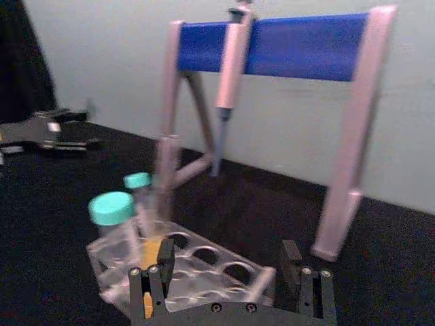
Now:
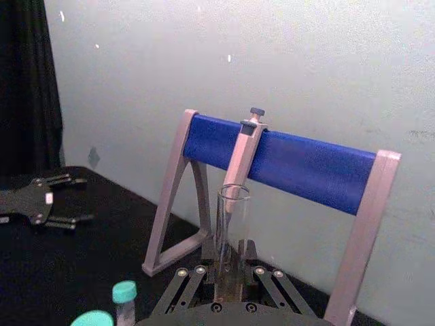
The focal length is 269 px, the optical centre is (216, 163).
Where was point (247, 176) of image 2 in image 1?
[244, 72]
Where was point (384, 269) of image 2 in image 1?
[385, 150]
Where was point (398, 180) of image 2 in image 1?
[395, 56]
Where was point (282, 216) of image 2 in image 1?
[283, 123]
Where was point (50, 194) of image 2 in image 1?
[55, 124]
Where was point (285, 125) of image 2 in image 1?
hidden
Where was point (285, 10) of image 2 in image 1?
out of view
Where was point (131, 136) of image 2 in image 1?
[123, 77]
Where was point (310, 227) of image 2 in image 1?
[312, 126]
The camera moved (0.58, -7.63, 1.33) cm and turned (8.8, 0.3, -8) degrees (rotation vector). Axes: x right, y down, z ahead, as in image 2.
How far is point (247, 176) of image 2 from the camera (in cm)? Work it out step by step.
Match in image 1: (244, 72)
Lens distortion: small
With the camera's turn undone = (244, 72) rotated by (-8.8, -0.3, 8) degrees = (251, 120)
Parallax in y = 120 - 176 = -56 px
Pixels from centre = 120 - 163 = -43 px
Depth = (focal length * move down - pixels from centre * move ahead) / parallax = (269 * (-7.63) - (-43) * 1.33) / (-56) = (-2052.47 - (-57.19)) / (-56) = -1995.28 / (-56) = 35.6 cm
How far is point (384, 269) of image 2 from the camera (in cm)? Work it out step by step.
Match in image 1: (385, 150)
Lens distortion: small
With the camera's turn undone = (385, 150) rotated by (-8.8, -0.3, 8) degrees = (382, 215)
Parallax in y = 215 - 269 = -54 px
Pixels from centre = 215 - 163 = 52 px
Depth = (focal length * move down - pixels from centre * move ahead) / parallax = (269 * (-7.63) - 52 * 1.33) / (-54) = (-2052.47 - 69.16) / (-54) = -2121.63 / (-54) = 39.3 cm
